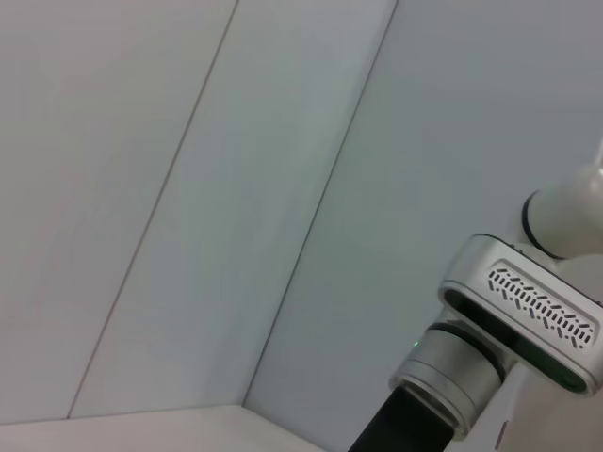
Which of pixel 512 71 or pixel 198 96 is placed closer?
pixel 198 96

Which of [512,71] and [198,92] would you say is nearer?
[198,92]

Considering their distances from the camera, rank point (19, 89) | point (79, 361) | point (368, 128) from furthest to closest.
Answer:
point (368, 128) > point (79, 361) > point (19, 89)

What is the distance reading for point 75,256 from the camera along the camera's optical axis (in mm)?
554

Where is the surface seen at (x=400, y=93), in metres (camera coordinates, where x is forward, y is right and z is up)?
(0.973, 0.179, 0.229)

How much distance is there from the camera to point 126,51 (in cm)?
53.9

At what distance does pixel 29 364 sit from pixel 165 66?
0.319 metres

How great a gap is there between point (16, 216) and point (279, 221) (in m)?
0.447

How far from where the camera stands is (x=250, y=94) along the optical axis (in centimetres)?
72.8

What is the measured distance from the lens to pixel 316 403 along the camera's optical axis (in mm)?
905

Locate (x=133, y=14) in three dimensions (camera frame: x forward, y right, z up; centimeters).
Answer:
(53.4, -14.9, 19.8)

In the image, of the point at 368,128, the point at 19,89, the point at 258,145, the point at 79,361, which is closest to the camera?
the point at 19,89

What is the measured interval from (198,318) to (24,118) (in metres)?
0.375

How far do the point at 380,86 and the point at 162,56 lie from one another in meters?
0.503

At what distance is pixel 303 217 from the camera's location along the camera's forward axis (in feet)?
3.116

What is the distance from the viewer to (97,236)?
570 millimetres

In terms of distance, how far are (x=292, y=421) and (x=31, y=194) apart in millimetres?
578

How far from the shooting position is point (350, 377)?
89.5cm

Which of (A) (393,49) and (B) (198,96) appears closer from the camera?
(B) (198,96)

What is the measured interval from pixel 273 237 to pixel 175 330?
22.4cm

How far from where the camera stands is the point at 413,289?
890mm

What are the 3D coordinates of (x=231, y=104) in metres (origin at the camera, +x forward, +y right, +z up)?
(0.698, -0.078, 0.151)

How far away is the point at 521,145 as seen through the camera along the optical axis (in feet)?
2.891
